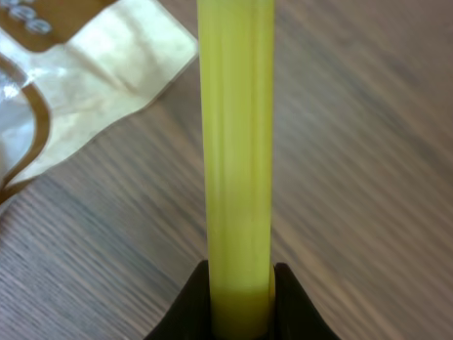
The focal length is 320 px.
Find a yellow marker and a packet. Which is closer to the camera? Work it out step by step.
Yellow marker: at (236, 9), depth ≈ 5.9 cm
Packet: at (61, 57), depth ≈ 15.1 cm
Depths: 5.9 < 15.1
Closer to the camera: yellow marker
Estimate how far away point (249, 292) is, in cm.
7.2
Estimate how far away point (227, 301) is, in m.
0.072
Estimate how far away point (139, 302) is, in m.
0.185
